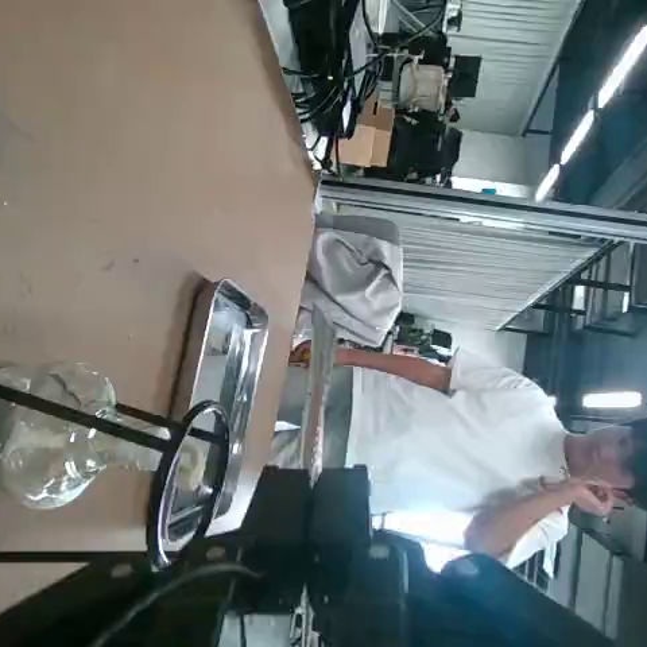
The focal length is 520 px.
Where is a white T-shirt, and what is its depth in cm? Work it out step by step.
Pixel: (465, 450)
Opposite edges: (349, 432), (563, 429)
Span in the image = √((563 - 349)² + (432 - 429)²) = 214 px
True span ≈ 56.5 cm
Distance = focal length · true span / span in the image = 520 · 56.5 / 214 = 137.3 cm
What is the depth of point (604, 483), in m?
1.20
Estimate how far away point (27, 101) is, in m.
0.27
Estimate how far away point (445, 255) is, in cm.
505.7
